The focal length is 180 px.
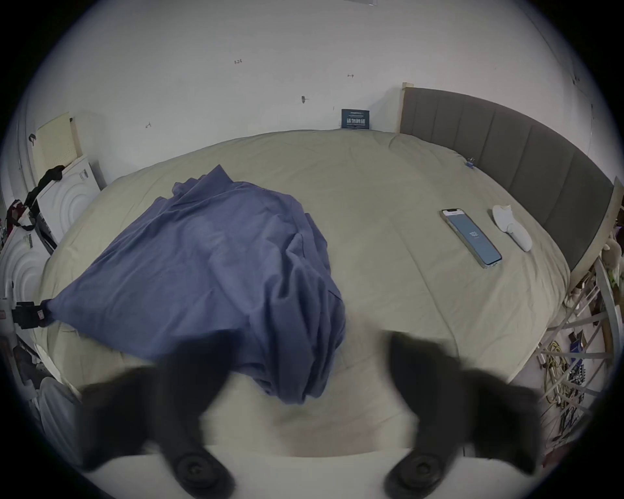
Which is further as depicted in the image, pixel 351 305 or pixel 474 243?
pixel 474 243

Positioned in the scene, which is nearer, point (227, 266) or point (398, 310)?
point (398, 310)

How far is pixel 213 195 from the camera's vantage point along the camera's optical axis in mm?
364

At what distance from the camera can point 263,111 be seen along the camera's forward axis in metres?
0.808

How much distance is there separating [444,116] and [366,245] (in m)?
0.798

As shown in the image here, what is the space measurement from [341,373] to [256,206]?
11.38 inches

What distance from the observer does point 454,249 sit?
23.4cm

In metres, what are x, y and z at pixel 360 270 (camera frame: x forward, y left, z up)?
(0.215, -0.058, -0.025)

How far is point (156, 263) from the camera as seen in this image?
0.250 meters

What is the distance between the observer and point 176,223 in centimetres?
31.1

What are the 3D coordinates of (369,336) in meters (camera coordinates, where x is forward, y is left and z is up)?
(0.161, -0.056, -0.083)

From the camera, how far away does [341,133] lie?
2.431 ft

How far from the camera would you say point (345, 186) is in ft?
1.161

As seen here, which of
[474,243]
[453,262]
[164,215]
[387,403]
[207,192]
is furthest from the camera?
[207,192]

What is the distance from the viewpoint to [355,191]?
339 mm

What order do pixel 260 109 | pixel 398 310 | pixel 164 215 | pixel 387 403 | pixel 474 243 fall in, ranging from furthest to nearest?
pixel 260 109 → pixel 164 215 → pixel 474 243 → pixel 398 310 → pixel 387 403

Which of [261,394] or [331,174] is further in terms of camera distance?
[331,174]

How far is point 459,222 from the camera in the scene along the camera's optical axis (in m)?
0.279

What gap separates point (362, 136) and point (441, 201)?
0.526 metres

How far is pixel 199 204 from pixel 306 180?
0.771ft

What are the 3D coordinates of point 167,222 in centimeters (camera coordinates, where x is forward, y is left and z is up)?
(30.8, 30.2, 5.8)

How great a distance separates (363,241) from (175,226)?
1.153 ft

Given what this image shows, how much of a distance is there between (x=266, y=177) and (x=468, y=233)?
16.98 inches
